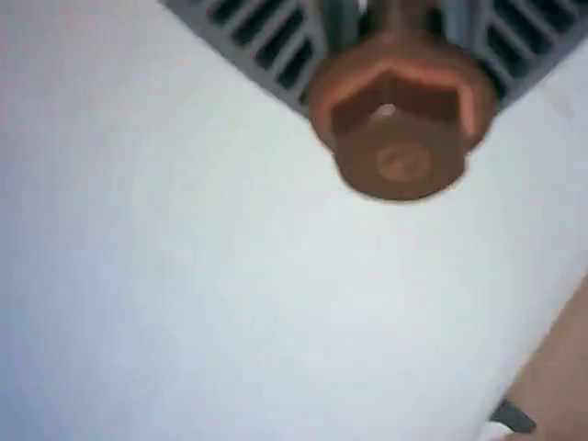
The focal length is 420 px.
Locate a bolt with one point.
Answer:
[401, 129]

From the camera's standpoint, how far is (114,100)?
15.0cm
